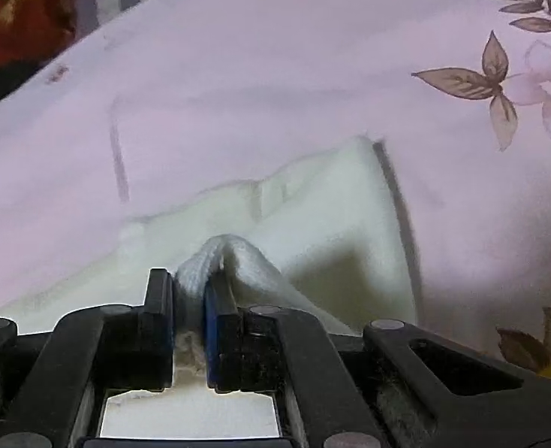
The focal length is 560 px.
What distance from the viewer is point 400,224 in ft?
0.765

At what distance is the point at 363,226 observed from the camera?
0.747ft

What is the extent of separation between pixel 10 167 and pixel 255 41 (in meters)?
0.200

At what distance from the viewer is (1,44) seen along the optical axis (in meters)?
1.004

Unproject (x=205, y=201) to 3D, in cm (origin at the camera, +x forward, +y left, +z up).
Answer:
(27.4, 3.5, 1.1)

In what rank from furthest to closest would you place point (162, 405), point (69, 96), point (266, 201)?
point (69, 96) > point (266, 201) > point (162, 405)

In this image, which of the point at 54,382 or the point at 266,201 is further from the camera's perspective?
the point at 266,201

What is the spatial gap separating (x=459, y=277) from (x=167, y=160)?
173 millimetres

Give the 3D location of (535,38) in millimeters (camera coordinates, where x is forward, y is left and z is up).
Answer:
(244, -132, 85)

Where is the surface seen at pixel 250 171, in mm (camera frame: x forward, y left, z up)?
(276, 12, 26)

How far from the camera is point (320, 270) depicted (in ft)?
0.742

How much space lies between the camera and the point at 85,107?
1.203ft

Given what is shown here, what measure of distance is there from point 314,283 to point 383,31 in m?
0.150

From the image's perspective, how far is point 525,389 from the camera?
7.2 cm

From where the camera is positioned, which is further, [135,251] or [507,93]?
[135,251]

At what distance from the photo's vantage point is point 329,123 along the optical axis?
0.895 feet

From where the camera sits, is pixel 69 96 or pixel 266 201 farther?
pixel 69 96

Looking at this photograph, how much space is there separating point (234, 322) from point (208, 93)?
24.1 centimetres

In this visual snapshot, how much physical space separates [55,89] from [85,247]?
178 millimetres

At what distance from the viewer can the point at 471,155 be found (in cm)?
23.5

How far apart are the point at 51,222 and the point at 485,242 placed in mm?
246

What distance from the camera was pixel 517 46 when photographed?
247mm

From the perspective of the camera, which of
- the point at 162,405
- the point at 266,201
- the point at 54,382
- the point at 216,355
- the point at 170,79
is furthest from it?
the point at 170,79
